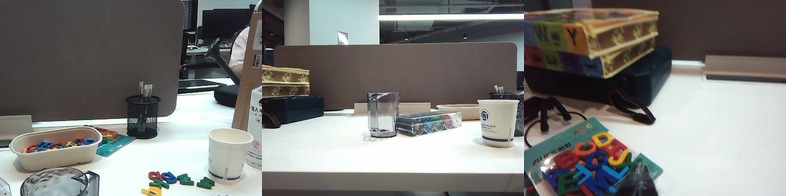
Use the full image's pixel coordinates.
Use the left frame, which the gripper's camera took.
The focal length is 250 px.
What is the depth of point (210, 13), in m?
3.914
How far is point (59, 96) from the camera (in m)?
0.711
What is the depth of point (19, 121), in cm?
69.1
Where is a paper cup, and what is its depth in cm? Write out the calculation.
Location: (229, 155)
Endpoints: (230, 128), (230, 180)
Span in pixels = 180 - 128 = 52 px
Real span: about 9.6 cm
Distance = focal length * real span / span in pixels = 250 * 9.6 / 52 = 46.2 cm
